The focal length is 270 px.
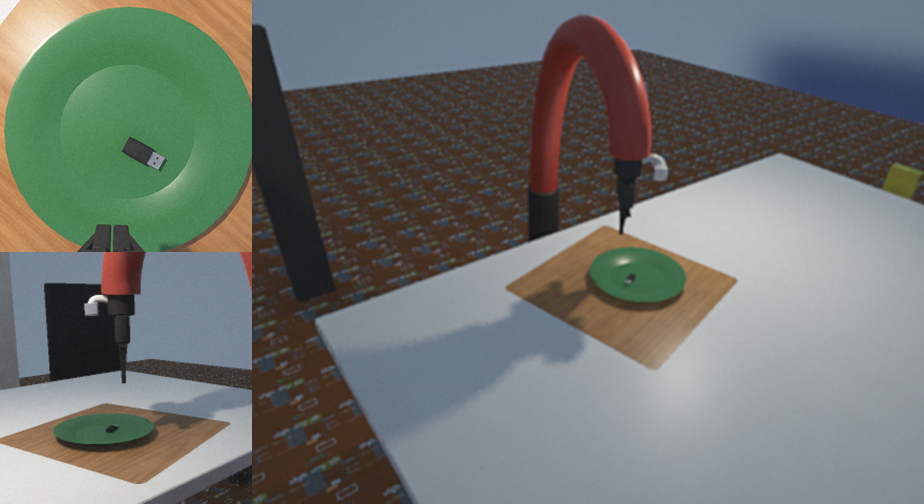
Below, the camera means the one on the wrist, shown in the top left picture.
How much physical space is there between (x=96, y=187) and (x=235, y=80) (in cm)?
15.0

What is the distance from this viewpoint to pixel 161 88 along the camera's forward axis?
241 millimetres

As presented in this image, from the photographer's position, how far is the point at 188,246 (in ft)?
0.818

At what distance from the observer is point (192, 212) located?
23.4 cm

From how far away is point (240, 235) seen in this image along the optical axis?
24.9 centimetres

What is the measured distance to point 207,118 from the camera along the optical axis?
23.7 cm

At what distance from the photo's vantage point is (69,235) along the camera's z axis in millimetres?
231

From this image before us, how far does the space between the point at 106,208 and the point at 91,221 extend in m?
0.016

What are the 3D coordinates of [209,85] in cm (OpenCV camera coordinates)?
(7.1, -3.4, 23.3)

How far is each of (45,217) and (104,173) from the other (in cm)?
6.3

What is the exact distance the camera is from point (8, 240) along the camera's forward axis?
249mm

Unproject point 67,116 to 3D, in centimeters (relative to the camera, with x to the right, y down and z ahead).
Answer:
(-5.3, -0.9, 24.1)

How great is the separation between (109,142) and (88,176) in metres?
0.036

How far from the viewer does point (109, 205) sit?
0.241 m

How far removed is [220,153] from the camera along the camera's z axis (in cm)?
23.5

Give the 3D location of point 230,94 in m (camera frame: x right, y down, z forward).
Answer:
(0.087, -0.026, 0.230)
